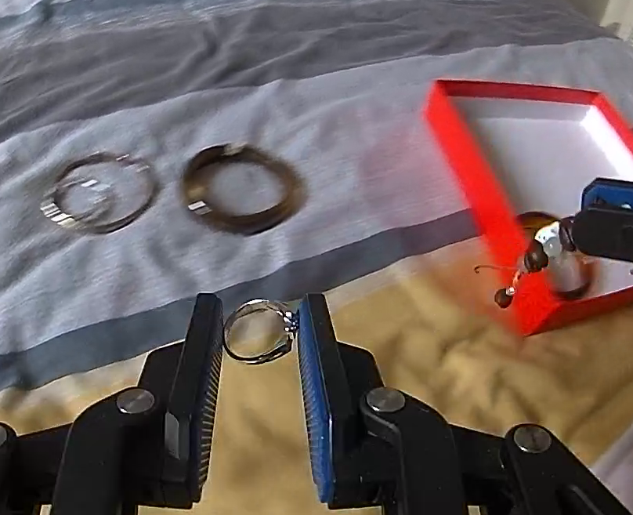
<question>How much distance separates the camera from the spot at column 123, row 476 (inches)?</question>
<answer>2.6</answer>
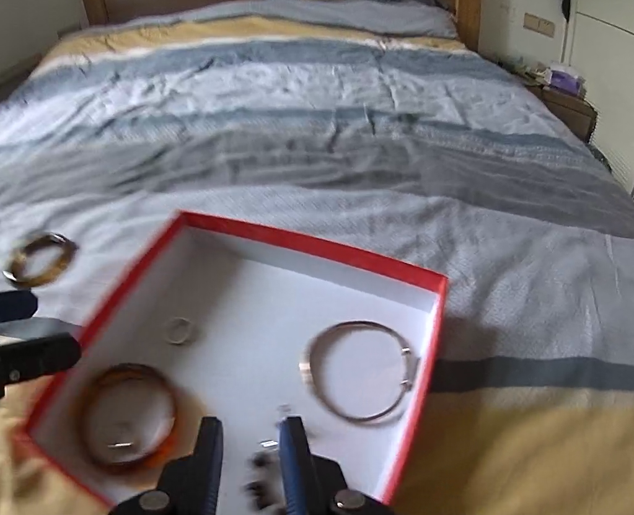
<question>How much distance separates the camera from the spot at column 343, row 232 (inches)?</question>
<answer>12.6</answer>
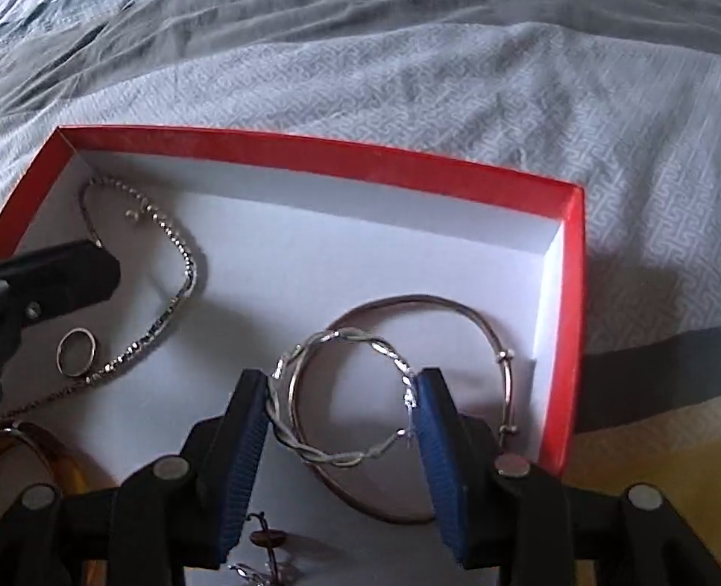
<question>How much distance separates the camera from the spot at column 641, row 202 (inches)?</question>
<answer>5.9</answer>
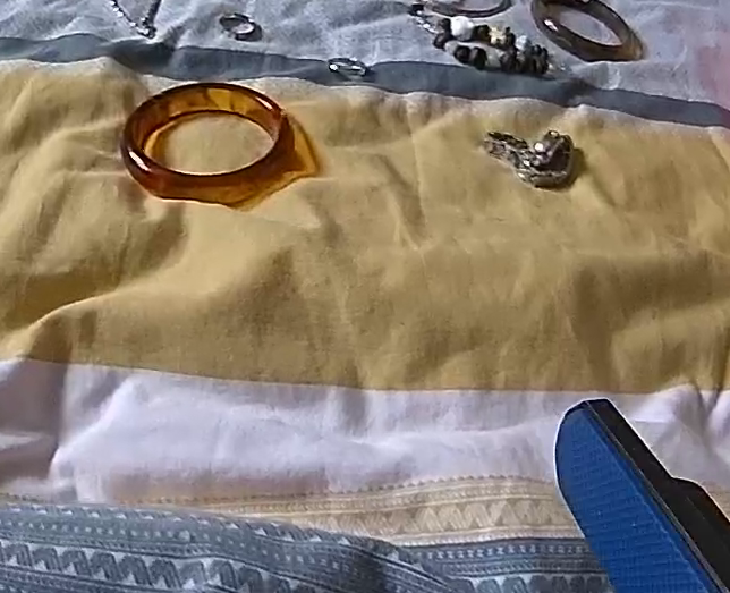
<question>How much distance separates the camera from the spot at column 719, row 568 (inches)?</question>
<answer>2.9</answer>
